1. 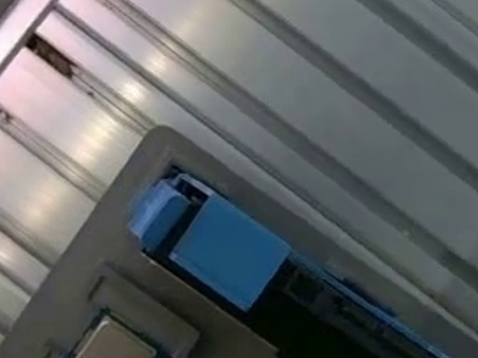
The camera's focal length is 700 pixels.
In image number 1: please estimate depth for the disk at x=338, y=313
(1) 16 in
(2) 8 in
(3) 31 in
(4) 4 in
(2) 8 in
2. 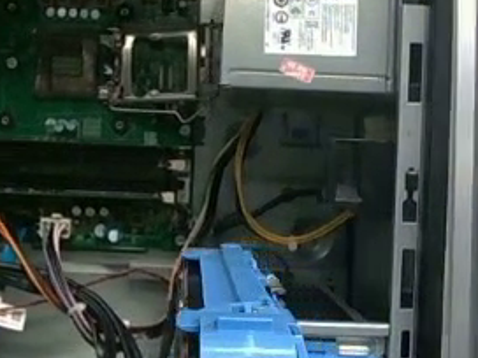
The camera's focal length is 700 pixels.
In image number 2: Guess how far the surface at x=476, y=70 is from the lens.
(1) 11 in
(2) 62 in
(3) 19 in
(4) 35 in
(3) 19 in
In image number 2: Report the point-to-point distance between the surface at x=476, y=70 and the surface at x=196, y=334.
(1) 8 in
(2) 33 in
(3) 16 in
(3) 16 in
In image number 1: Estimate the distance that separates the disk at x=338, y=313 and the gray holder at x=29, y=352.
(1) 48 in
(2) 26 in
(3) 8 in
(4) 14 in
(3) 8 in
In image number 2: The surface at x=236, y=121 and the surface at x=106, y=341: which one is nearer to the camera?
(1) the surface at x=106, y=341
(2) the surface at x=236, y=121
(1) the surface at x=106, y=341
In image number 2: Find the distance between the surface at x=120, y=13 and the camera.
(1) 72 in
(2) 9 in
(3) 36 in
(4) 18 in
(4) 18 in
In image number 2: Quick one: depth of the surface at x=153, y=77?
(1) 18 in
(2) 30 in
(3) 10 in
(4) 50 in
(1) 18 in
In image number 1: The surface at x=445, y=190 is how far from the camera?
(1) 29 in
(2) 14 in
(2) 14 in
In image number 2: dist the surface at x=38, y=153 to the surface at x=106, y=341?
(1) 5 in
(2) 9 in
(1) 5 in
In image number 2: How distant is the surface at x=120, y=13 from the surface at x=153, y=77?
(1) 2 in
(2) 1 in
(1) 2 in
